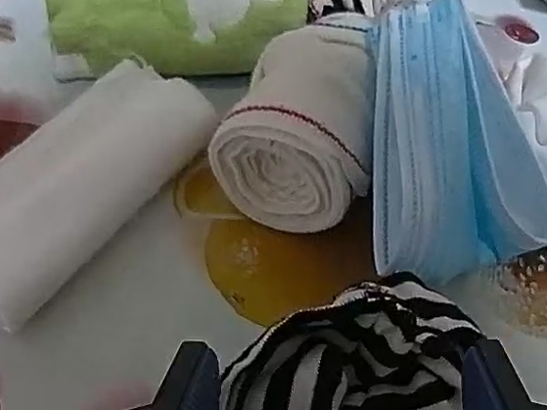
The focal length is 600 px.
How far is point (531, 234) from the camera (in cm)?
16.5
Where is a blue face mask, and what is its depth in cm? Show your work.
Pixel: (461, 194)
Opposite edges: (387, 14), (478, 267)
Span in the image = sqrt((478 - 387)^2 + (267 - 14)^2) = 269 px
Physical span: about 7.9 cm
Distance from the camera = focal length * physical span / span in the image = 600 * 7.9 / 269 = 17.6 cm
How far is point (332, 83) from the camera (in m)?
0.17
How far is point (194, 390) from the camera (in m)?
0.10
